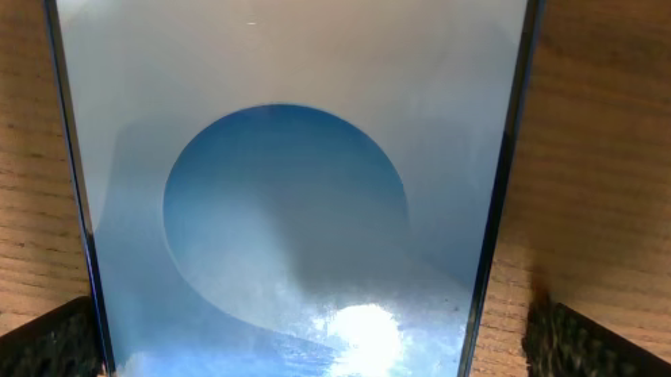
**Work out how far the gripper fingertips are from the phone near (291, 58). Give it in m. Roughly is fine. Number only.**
0.06

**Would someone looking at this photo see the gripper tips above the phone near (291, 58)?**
no

